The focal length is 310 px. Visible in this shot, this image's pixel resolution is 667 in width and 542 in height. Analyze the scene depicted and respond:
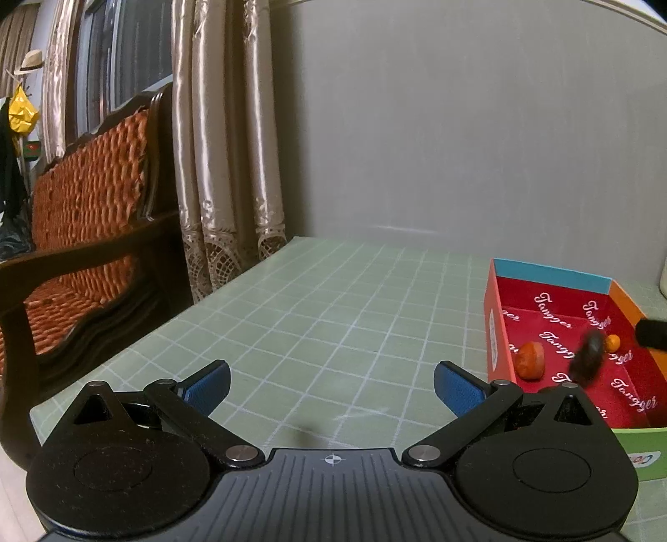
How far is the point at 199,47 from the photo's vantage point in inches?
15.87

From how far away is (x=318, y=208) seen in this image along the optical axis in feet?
2.043

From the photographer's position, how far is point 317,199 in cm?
61.6

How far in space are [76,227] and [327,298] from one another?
0.976 meters

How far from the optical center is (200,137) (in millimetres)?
477

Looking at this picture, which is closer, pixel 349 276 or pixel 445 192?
pixel 349 276

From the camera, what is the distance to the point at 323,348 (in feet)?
0.890

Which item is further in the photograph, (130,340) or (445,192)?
(130,340)

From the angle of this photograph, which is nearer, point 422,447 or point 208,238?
point 422,447

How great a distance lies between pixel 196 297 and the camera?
0.604m

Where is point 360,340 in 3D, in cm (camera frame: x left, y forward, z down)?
(-2.5, 28.0, 4.8)

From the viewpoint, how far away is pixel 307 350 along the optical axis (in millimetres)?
270

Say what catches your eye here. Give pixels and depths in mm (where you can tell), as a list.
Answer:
- small orange fruit [611, 342]
- dark round fruit [588, 359]: 184 mm
- shallow red box [496, 329]

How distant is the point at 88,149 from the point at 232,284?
0.881m

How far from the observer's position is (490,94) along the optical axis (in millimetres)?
398

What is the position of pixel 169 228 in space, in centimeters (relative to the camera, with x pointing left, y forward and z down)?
(34.4, 58.4, -12.6)

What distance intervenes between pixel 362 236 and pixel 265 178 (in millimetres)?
219
